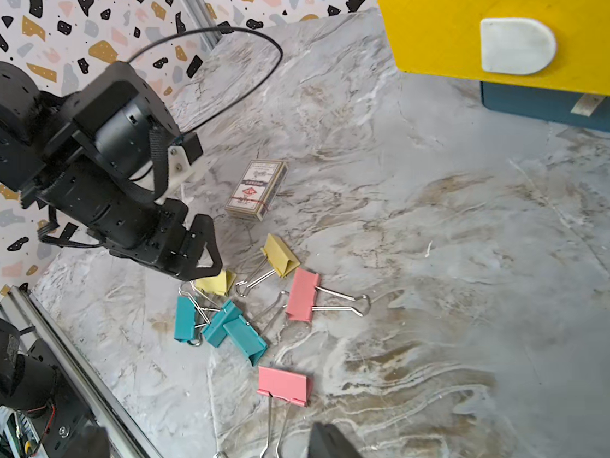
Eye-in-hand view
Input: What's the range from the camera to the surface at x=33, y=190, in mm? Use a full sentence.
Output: Seen from the camera, the surface at x=33, y=190 lies at a depth of 253 millimetres.
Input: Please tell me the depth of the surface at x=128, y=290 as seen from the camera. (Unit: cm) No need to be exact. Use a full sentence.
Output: From the viewpoint of this photo, the surface at x=128, y=290 is 51 centimetres away.
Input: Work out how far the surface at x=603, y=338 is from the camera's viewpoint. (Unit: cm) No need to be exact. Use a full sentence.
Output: From where the picture was taken, the surface at x=603, y=338 is about 32 centimetres away.
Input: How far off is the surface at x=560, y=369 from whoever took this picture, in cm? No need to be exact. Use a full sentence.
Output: The surface at x=560, y=369 sits 32 centimetres from the camera.
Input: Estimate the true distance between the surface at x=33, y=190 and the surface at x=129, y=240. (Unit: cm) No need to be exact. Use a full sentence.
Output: The surface at x=33, y=190 and the surface at x=129, y=240 sit about 9 centimetres from each other.
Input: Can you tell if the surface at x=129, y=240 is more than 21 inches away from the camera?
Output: No.
